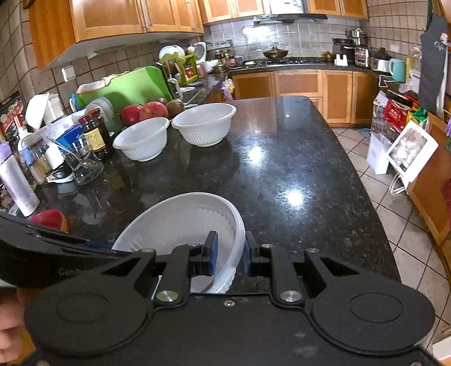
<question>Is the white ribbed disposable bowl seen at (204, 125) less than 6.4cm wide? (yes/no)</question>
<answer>no</answer>
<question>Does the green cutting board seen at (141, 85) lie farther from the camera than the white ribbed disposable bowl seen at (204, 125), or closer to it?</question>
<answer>farther</answer>
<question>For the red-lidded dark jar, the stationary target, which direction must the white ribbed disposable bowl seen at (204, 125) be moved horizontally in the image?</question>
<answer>left</answer>
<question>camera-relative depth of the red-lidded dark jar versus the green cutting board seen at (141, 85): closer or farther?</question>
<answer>closer</answer>
